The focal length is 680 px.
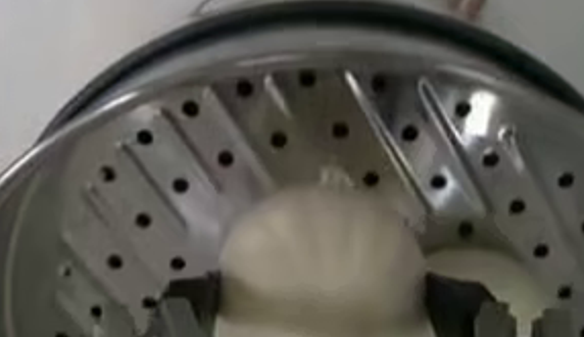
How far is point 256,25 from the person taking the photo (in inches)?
9.00

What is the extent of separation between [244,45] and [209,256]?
0.12m

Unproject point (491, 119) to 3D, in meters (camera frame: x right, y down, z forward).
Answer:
(0.077, -0.019, 0.263)

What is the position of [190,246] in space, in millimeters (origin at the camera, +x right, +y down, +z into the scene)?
(-43, 33, 289)

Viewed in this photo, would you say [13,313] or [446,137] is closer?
[446,137]

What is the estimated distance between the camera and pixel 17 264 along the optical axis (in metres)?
0.29

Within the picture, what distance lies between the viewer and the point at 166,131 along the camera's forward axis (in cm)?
26.7

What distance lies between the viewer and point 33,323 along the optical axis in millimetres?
304

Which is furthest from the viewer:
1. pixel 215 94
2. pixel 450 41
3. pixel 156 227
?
pixel 156 227

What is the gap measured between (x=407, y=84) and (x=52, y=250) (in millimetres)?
164

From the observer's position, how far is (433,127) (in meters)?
0.26

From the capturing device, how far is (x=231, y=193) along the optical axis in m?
0.28

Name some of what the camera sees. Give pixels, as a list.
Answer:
- cream-white baozi (321, 260)

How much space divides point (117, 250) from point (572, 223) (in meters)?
0.19

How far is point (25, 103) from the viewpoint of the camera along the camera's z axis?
40.9 centimetres

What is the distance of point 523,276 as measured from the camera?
0.28m

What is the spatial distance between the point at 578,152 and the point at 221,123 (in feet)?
0.47

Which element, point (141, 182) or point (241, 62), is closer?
point (241, 62)
